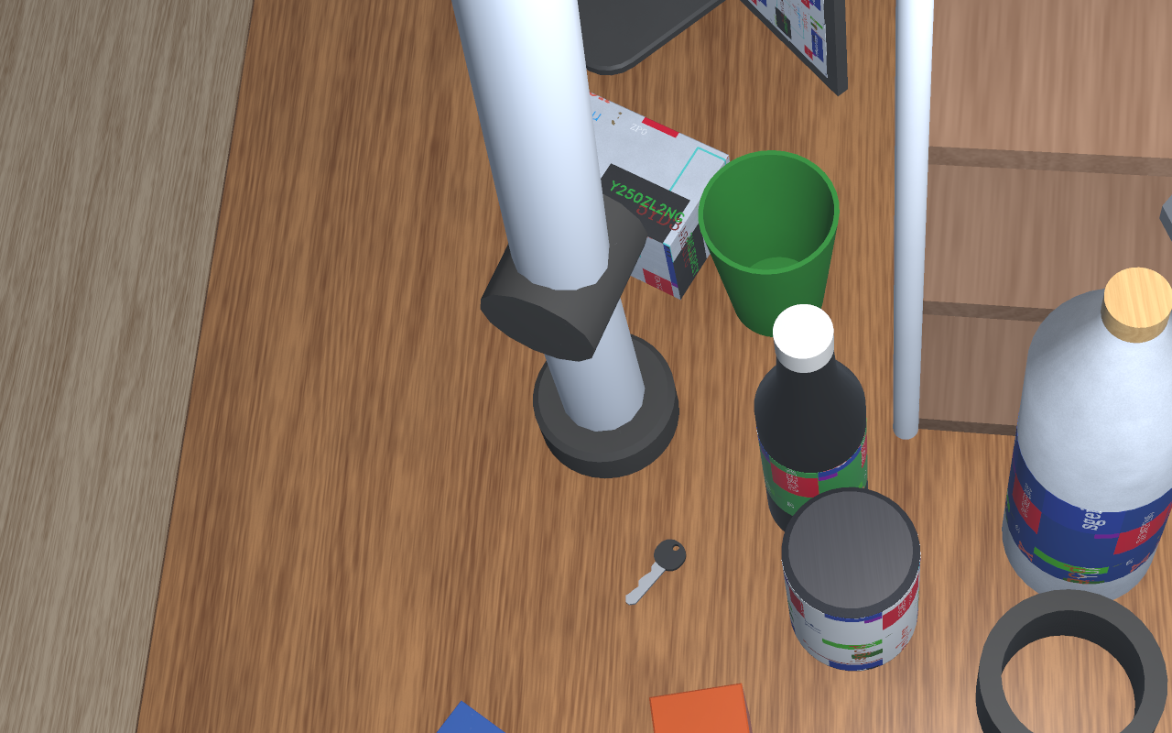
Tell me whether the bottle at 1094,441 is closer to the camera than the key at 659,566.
Yes

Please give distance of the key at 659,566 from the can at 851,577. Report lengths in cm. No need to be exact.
About 16 cm.

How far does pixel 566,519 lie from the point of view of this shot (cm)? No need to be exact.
Roughly 122 cm.

